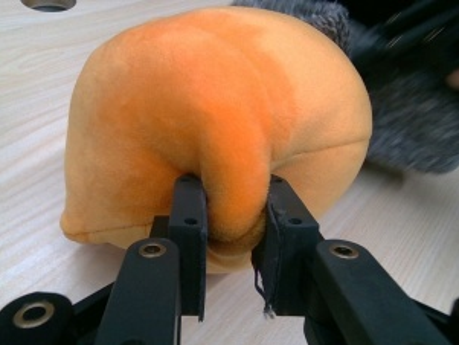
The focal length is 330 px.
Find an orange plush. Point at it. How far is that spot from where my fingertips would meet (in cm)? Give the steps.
Where the fingertips would meet: at (228, 205), depth ≈ 11.4 cm
Orange plush: at (220, 96), depth ≈ 7.9 cm
Forward = object depth − fingertip depth = 7.9 − 11.4 = -3.5 cm
Right of the fingertips ≈ -0.5 cm
Down from the fingertips ≈ -2.8 cm
Straight-line distance = √(forward² + right² + down²) = √((-3.5)² + (-0.5)² + (-2.8)²) = 4.5 cm
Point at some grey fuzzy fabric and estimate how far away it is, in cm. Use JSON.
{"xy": [432, 118], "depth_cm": 18.3}
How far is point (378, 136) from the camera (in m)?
0.201
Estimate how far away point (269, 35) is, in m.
0.087
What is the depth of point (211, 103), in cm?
7.9
